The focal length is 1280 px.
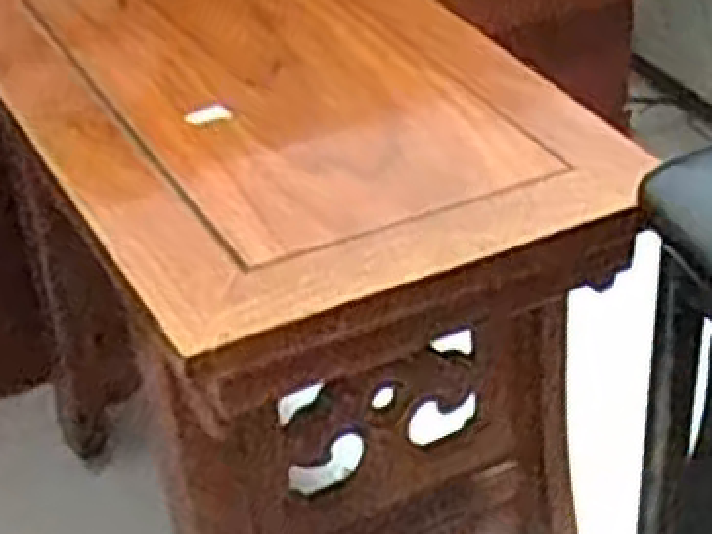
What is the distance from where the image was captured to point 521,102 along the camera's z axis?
30.87 inches

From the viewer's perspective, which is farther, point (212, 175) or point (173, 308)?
point (212, 175)

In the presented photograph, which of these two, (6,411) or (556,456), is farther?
(6,411)

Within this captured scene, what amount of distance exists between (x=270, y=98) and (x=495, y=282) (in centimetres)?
20.5

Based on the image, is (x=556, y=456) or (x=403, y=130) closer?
(x=403, y=130)

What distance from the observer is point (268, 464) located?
31.84 inches

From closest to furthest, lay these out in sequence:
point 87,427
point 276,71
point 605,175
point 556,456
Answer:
1. point 605,175
2. point 276,71
3. point 556,456
4. point 87,427

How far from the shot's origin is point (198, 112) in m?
0.786

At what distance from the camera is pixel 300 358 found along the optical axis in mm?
650

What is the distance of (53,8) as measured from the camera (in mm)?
926

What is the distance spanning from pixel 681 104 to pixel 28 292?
82.4cm

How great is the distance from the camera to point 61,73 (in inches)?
33.10

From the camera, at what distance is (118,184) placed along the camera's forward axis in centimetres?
72.0

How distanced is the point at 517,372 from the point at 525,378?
0.011 m

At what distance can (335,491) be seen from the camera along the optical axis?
2.777 feet

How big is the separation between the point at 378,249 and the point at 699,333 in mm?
173

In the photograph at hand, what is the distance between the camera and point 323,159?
0.746 meters

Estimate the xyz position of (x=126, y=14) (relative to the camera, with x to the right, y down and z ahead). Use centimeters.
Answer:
(-15.2, -17.1, 91.3)

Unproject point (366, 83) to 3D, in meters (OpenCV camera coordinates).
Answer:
(0.008, -0.118, 0.834)

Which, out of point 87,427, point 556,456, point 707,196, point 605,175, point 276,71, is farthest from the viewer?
point 87,427

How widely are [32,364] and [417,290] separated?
0.549 metres

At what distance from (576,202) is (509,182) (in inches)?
1.81

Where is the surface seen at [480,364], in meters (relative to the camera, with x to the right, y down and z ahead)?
(0.082, 0.065, 0.853)
